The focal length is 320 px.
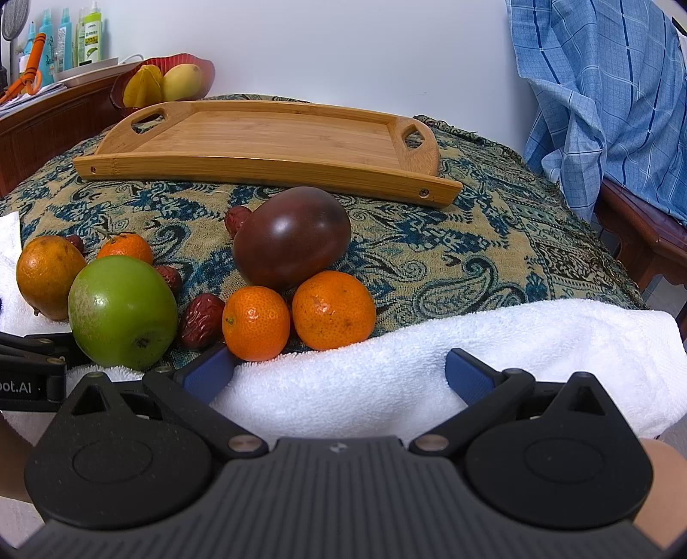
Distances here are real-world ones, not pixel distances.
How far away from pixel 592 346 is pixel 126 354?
266mm

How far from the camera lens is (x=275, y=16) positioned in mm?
555

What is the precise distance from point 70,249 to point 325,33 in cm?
70.8

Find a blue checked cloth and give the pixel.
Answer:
[601, 95]

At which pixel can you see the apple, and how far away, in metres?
(123, 312), 0.114 metres

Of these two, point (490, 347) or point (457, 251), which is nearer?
point (490, 347)

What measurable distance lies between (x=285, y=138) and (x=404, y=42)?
1.624ft

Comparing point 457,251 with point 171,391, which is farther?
point 457,251

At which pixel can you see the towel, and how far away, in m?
[472,344], 0.149 m

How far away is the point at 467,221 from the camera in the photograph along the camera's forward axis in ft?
0.859

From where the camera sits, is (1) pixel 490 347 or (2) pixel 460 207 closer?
(1) pixel 490 347

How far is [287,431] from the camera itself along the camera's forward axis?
0.112 meters

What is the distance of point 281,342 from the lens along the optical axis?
0.472 ft

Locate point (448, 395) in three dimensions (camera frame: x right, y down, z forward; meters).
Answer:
(0.051, 0.057, 0.137)

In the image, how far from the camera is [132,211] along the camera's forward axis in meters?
0.218

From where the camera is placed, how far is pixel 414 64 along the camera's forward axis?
615 mm

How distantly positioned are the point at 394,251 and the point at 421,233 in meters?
0.034

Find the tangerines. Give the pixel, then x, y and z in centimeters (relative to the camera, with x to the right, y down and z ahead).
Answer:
[256,317], at (-3.7, 1.9, 14.0)

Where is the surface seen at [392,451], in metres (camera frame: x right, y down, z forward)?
(0.010, 0.034, 0.054)

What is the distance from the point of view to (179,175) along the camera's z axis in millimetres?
250

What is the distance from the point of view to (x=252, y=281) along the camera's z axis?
0.162m
